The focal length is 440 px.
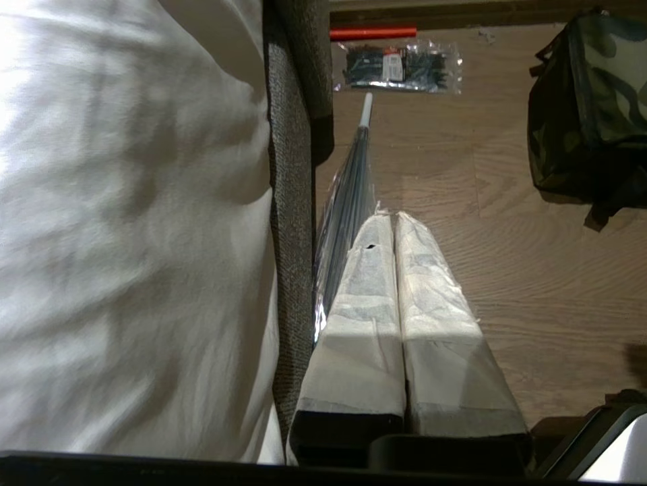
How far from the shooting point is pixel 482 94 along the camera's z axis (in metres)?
0.728

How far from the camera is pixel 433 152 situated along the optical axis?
714mm

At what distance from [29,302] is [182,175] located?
0.103 meters

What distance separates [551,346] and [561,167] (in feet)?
0.844

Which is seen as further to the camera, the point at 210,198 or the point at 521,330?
the point at 521,330

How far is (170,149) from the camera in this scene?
0.662 ft

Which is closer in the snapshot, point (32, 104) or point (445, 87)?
point (32, 104)

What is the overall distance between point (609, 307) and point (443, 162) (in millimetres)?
331

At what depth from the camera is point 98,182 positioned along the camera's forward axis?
0.498ft

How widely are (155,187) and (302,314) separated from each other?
310mm

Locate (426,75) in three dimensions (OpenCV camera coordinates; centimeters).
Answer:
(17.7, -28.7, 74.5)

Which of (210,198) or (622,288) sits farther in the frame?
(622,288)

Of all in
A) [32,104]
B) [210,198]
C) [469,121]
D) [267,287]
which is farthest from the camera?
[469,121]

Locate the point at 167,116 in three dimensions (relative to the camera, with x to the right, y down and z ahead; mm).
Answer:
(-68, -55, 196)

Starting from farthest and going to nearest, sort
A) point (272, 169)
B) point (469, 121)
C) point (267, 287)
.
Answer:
point (469, 121) → point (272, 169) → point (267, 287)

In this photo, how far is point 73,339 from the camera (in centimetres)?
13.7

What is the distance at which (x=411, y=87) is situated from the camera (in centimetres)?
74.4

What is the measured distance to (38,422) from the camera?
0.125m

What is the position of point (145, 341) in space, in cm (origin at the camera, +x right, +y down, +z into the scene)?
(-6.6, 3.6, 16.6)

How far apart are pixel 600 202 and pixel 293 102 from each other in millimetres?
499

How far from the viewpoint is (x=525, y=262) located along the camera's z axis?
64.6 centimetres

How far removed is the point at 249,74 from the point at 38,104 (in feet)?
0.665

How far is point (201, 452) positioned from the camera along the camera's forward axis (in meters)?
0.198
